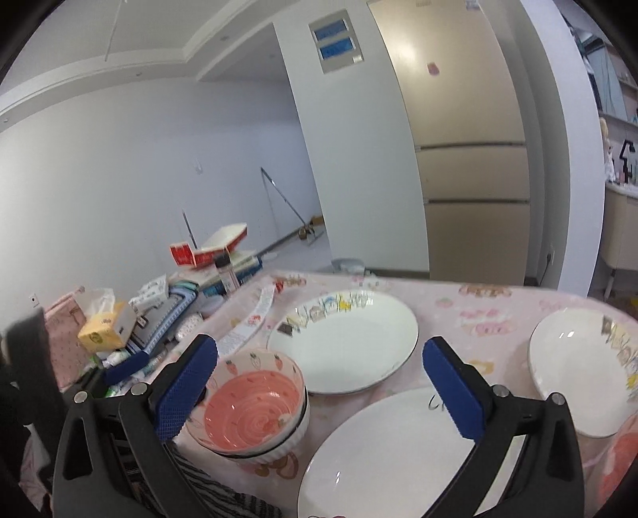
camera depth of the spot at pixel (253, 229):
2.957m.
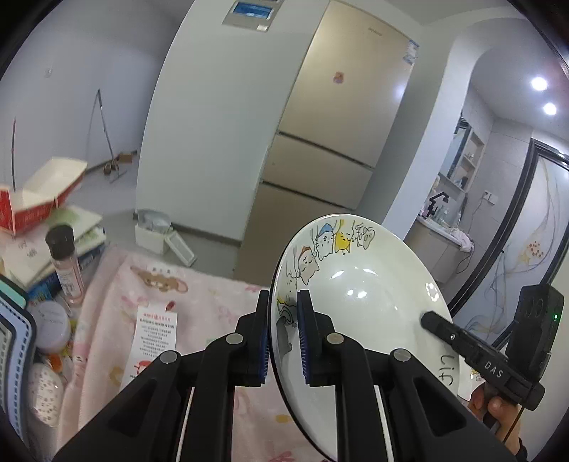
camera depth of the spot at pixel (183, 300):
0.279m.
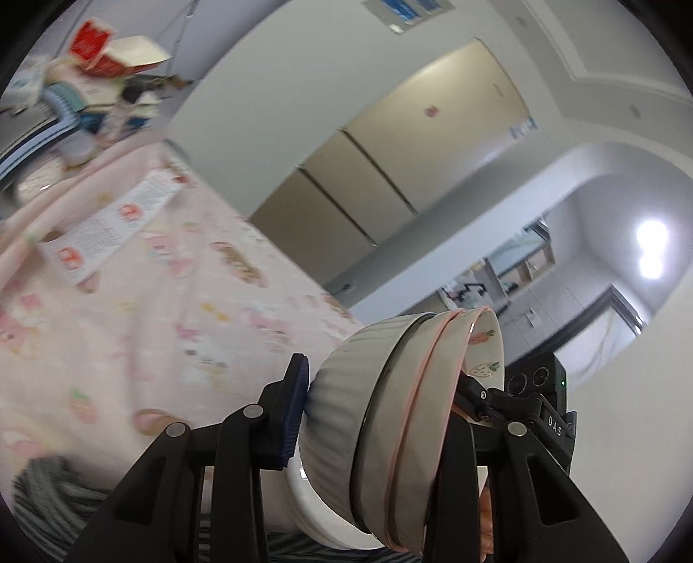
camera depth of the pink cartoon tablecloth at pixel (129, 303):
0.193m.
